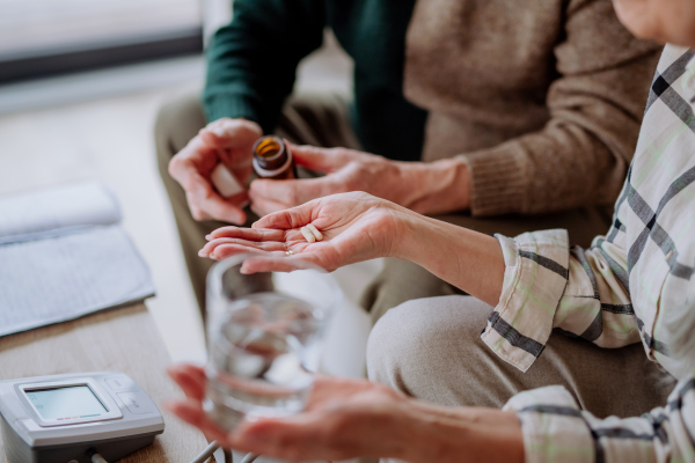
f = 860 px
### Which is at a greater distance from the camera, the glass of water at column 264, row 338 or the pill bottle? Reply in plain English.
For the glass of water at column 264, row 338 versus the pill bottle, the deeper object is the pill bottle.

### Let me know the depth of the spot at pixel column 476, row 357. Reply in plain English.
The distance between the camera and the spot at pixel column 476, row 357 comes out to 73 centimetres.

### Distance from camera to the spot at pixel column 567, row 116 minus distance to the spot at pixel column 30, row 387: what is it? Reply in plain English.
The distance from the camera to the spot at pixel column 567, row 116 exceeds that to the spot at pixel column 30, row 387 by 25 centimetres.

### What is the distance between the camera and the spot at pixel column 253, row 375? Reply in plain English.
The estimated depth of the spot at pixel column 253, row 375 from the camera is 56 centimetres.

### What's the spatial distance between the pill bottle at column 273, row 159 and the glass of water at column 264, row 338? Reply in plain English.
Straight-line distance, the pill bottle at column 273, row 159 to the glass of water at column 264, row 338: 30 centimetres.

